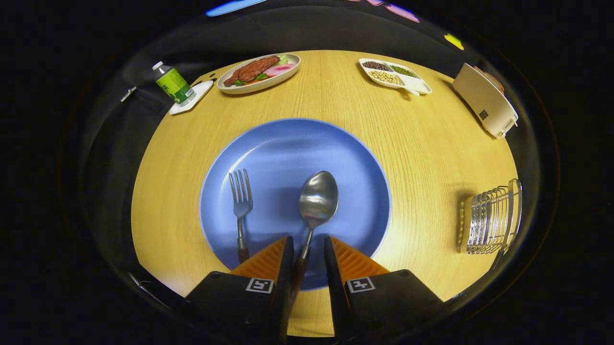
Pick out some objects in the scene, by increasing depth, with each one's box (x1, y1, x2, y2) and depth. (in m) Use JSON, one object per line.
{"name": "metal fork", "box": [229, 169, 253, 263], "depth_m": 0.176}
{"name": "blue plate", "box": [199, 118, 391, 290], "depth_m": 0.188}
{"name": "white divided plate", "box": [359, 58, 432, 94], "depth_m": 0.225}
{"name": "white divided plate", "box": [217, 53, 301, 94], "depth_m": 0.240}
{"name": "cooked meat", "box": [224, 56, 280, 87], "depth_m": 0.260}

